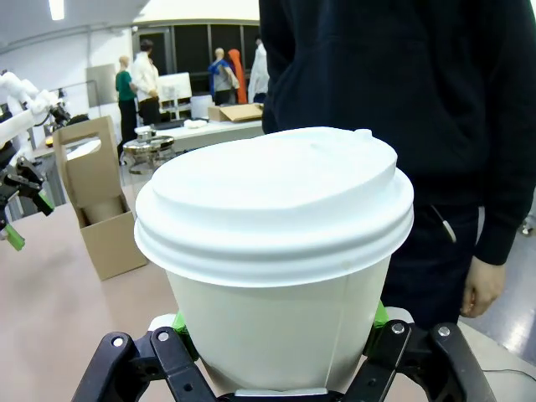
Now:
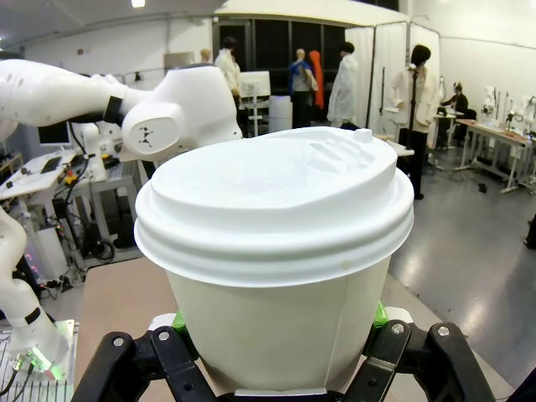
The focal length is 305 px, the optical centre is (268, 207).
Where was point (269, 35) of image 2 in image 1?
[188, 39]
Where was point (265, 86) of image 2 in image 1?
[186, 88]
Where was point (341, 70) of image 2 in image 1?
[257, 58]
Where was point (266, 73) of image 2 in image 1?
[186, 74]
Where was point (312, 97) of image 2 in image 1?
[235, 95]
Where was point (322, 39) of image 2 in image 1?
[242, 39]
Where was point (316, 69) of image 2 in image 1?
[237, 67]
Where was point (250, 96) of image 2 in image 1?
[171, 99]
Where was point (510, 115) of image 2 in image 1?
hidden
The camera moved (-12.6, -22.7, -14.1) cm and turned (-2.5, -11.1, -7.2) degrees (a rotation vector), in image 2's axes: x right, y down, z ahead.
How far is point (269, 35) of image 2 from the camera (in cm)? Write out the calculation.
In image 1: (188, 39)
Lens distortion: too large to triangulate
Depth by eye ≈ 551.6 cm
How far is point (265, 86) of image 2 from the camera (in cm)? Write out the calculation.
In image 1: (186, 88)
Lens distortion: too large to triangulate
Depth by eye ≈ 471.5 cm
